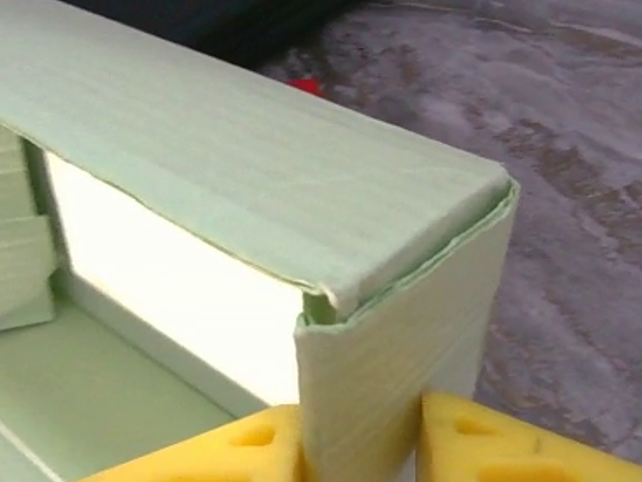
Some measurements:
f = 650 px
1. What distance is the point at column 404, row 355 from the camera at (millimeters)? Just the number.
81
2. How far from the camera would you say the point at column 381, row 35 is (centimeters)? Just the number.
40.8
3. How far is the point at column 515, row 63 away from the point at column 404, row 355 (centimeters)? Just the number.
34.2
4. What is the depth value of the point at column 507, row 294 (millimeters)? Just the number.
333
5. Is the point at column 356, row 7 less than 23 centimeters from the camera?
No
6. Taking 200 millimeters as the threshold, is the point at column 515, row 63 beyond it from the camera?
Yes
